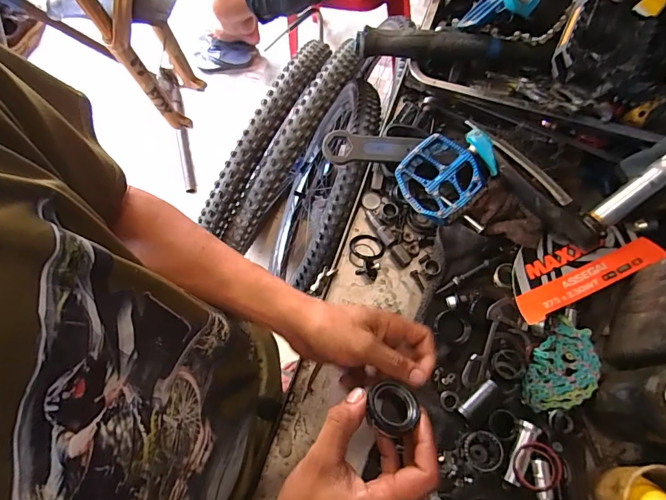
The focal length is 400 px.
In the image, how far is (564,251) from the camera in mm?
532

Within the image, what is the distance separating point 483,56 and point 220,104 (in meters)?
1.552

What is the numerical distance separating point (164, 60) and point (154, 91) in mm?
135

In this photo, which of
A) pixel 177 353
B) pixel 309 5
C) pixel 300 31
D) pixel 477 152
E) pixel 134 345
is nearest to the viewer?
pixel 134 345

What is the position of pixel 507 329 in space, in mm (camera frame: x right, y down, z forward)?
(224, 102, 514)

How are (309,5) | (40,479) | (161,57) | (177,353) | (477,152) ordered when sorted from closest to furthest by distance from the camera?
(40,479)
(177,353)
(477,152)
(161,57)
(309,5)

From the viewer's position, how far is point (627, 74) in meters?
0.358

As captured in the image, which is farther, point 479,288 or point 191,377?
point 479,288

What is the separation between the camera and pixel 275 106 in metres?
0.850

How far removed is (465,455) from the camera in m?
0.469

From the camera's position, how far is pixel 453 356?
506 mm

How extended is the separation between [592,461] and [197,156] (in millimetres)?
1870

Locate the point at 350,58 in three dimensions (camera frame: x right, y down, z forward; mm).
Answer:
(40, -442, 917)

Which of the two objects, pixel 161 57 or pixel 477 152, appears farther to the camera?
pixel 161 57

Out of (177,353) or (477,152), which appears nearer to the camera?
(177,353)

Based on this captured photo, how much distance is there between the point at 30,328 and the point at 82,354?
3.6 cm

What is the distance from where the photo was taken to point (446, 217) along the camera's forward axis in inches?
21.33

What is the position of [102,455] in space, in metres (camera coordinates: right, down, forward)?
(-0.130, 0.116, 0.224)

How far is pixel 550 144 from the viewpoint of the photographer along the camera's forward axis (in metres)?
0.569

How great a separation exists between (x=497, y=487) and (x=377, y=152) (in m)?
0.443

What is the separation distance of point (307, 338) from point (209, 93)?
68.93 inches

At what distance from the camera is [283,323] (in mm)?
372

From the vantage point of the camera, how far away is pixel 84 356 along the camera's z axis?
22.0cm
